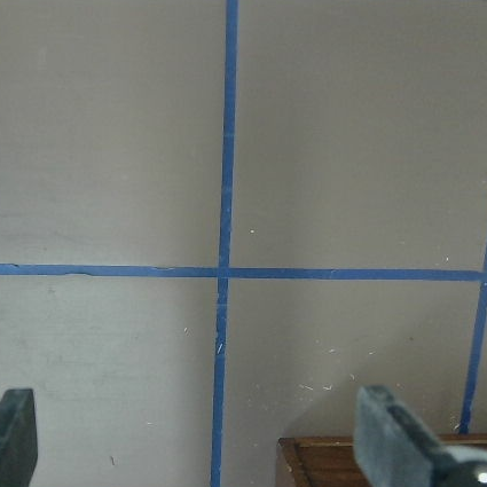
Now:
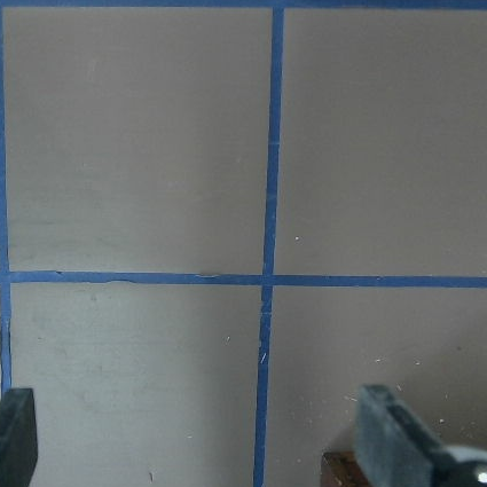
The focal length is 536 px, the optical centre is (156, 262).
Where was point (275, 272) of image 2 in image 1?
[231, 264]
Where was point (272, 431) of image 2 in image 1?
[228, 417]
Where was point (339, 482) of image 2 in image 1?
[289, 469]
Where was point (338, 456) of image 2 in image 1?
[292, 442]
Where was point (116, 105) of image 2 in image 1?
[68, 97]
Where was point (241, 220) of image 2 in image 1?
[196, 213]
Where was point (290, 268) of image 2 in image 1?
[245, 261]
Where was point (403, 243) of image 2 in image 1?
[359, 235]
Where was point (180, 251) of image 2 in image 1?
[136, 244]
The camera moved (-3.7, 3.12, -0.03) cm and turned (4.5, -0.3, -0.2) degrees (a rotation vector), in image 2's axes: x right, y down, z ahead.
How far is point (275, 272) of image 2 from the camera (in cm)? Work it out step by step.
In image 1: (231, 264)
Lens distortion: small
With the camera's turn undone = (231, 264) rotated by (-4.5, 0.3, 0.2) degrees = (234, 306)
Shift in x = 234 - 275 = -41 px
Pixels from centre = 234 - 156 = 78 px
Depth = (focal length · move right - pixels from centre · move ahead) / shift = (536 · (-3.7) - 78 · (-0.03)) / (-41) = (-1983.2 - (-2.34)) / (-41) = -1980.86 / (-41) = 48.3 cm
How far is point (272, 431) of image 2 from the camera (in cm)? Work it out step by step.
In image 1: (228, 417)
Lens distortion: small
With the camera's turn undone = (228, 417) rotated by (-4.5, 0.3, 0.2) degrees = (232, 464)
Shift in x = 232 - 272 = -40 px
Pixels from centre = 232 - 156 = 76 px
Depth = (focal length · move right - pixels from centre · move ahead) / shift = (536 · (-3.7) - 76 · (-0.03)) / (-40) = (-1983.2 - (-2.28)) / (-40) = -1980.92 / (-40) = 49.5 cm
